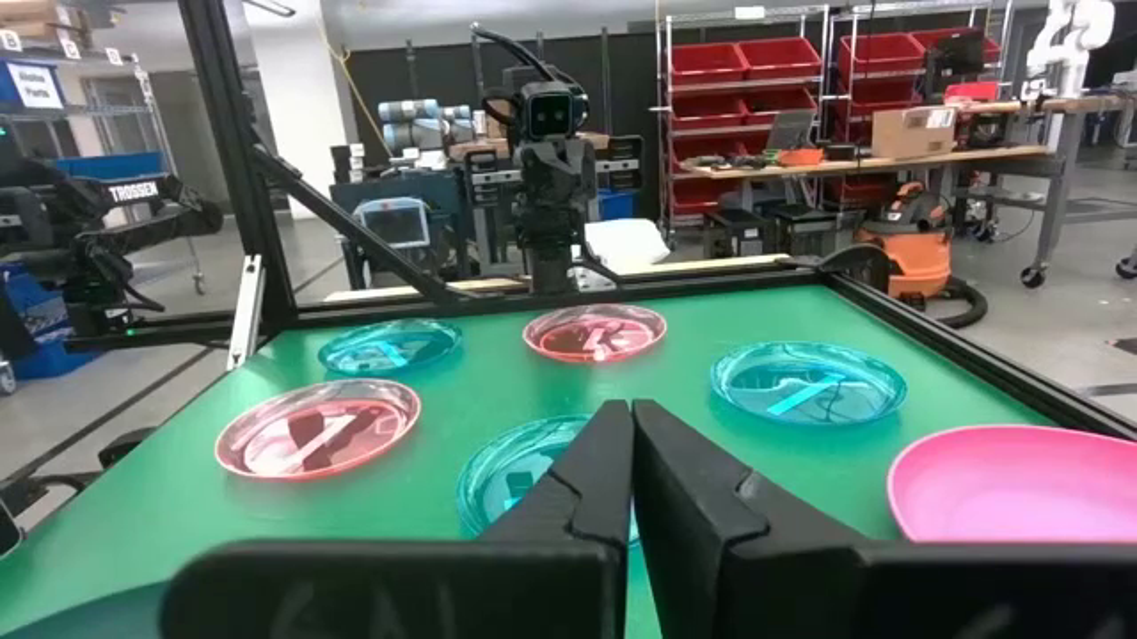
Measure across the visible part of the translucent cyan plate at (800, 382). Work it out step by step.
Physical size ≈ 15.3 cm
Opposite edges: (713, 384), (905, 384)
Size in the image = 905 - 713 = 192 px
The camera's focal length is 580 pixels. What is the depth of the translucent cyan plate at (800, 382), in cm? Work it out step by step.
Distance from the camera = focal length * physical size / size in the image = 580 * 15.3 / 192 = 46.2 cm
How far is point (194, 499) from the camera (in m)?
0.403
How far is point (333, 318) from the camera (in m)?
0.755
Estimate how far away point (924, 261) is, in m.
2.755
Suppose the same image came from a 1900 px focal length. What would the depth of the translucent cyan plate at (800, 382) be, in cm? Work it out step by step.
Distance from the camera = focal length * physical size / size in the image = 1900 * 15.3 / 192 = 151.4 cm
